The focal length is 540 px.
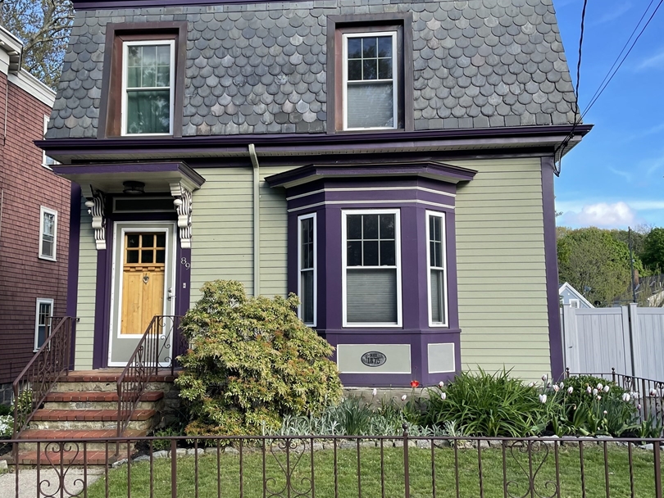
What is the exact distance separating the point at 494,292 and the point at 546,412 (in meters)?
2.18

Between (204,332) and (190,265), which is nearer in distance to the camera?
(204,332)

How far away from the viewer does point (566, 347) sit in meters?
11.7

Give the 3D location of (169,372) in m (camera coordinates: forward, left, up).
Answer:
(8.33, 2.58, -1.96)

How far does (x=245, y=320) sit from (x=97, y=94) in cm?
521

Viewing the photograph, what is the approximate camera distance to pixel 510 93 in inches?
353

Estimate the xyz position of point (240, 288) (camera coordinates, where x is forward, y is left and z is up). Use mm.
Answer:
(7226, 1247, -543)

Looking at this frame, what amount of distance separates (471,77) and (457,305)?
380 cm

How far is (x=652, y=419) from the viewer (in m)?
7.12

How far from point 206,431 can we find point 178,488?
1.36 metres

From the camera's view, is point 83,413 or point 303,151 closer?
point 83,413

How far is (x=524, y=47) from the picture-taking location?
9281mm

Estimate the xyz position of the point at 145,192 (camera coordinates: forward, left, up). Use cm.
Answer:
(899, 316, 96)

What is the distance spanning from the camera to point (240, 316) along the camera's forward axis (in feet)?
22.8

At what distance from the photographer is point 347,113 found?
925 cm

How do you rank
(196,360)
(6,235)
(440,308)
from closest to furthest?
(196,360), (440,308), (6,235)

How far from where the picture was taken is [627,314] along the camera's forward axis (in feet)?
39.4

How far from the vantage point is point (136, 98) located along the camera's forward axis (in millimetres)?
9429

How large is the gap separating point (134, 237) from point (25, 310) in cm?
850

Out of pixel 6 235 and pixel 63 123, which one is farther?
pixel 6 235

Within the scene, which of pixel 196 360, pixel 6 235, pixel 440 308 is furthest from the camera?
pixel 6 235

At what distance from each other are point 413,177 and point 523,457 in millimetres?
4226

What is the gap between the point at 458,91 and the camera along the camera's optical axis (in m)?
9.02
